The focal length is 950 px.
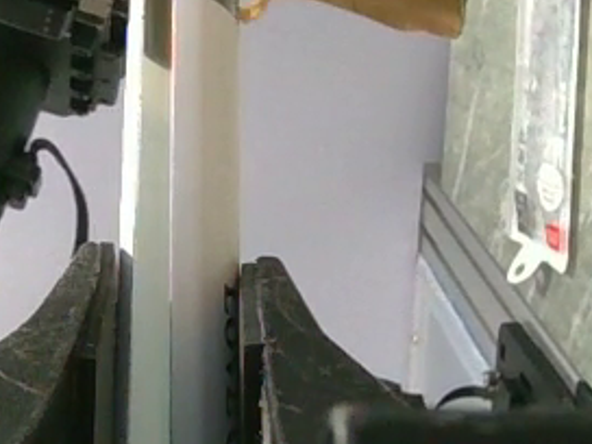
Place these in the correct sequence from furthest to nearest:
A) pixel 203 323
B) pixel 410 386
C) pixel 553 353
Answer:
pixel 410 386, pixel 553 353, pixel 203 323

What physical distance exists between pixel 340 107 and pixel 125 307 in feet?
1.892

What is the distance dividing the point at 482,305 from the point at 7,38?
1.324ft

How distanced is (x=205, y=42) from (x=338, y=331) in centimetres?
63.8

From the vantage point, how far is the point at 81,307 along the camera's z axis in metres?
0.115

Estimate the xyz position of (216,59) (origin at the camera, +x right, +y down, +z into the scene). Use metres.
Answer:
(-0.012, -0.025, 0.141)

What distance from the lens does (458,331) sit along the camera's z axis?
0.656 meters

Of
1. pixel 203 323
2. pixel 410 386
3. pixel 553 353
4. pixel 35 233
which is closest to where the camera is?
pixel 203 323

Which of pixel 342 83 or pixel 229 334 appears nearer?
pixel 229 334

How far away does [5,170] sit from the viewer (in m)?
0.291

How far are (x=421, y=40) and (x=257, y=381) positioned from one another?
1.957 ft

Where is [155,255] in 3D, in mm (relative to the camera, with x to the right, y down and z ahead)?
(-20, 5, 130)

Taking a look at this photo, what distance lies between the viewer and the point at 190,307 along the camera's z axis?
0.127m

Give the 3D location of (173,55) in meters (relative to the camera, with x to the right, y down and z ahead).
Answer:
(-0.019, -0.025, 0.140)

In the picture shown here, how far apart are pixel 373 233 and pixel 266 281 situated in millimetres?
623

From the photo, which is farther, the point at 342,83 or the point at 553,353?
the point at 342,83

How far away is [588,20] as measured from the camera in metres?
0.444

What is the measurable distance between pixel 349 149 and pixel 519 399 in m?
0.257

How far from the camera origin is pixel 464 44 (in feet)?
2.054

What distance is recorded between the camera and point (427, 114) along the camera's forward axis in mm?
708

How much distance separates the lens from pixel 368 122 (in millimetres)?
706

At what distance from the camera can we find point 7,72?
290 millimetres
